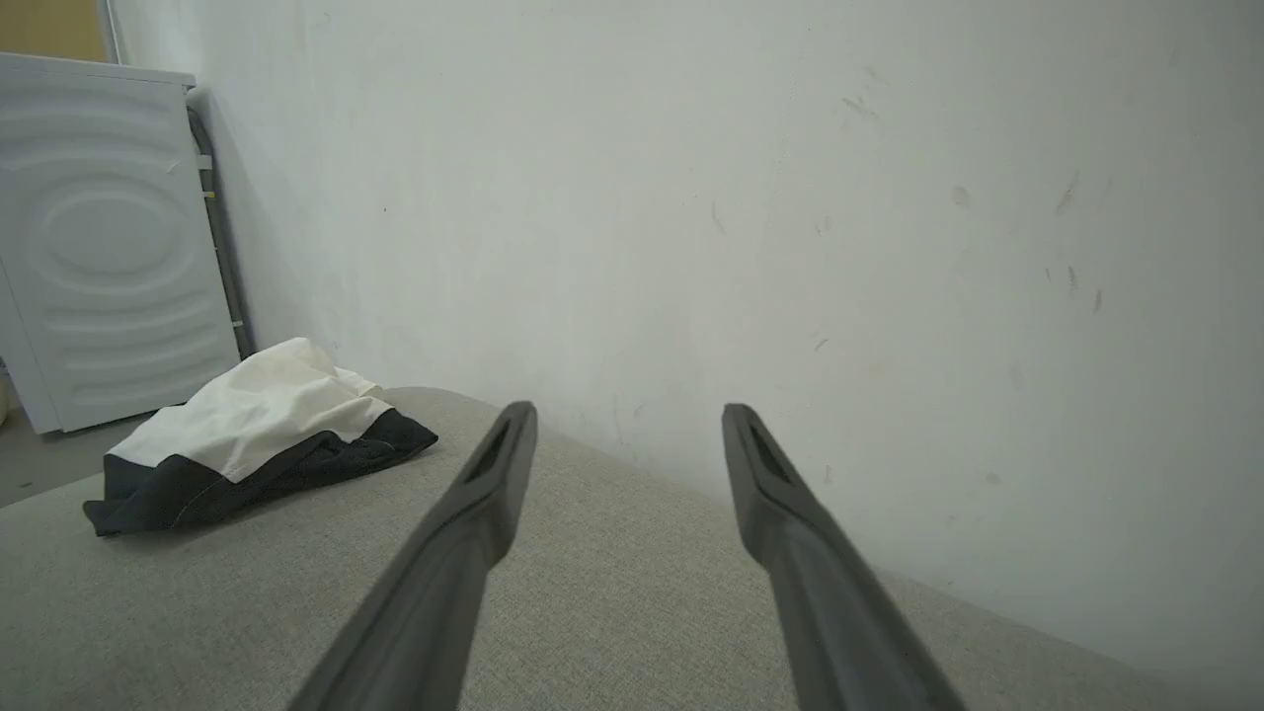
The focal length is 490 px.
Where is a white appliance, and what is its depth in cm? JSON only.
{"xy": [100, 248], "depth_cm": 113.4}
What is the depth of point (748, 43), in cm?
41.6
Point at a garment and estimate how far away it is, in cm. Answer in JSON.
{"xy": [257, 434], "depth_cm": 34.3}
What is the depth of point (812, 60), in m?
0.389
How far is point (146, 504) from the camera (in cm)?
30.1
